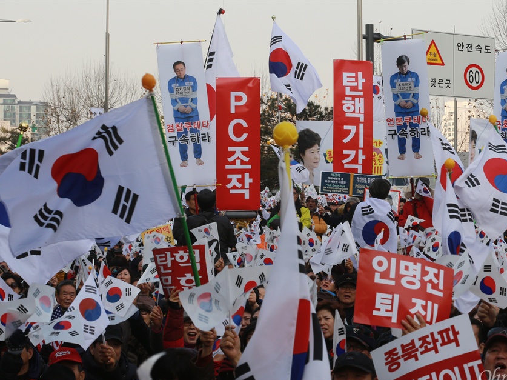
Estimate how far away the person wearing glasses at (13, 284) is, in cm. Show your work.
Endpoints: (3, 274), (22, 292)
Actual span ≈ 30.7 cm
Span in pixels = √((22 - 3)² + (292 - 274)²) = 26 px
Focal length ≈ 800 px
Depth = focal length × actual span / span in pixels = 800 × 30.7 / 26 = 944.6 cm
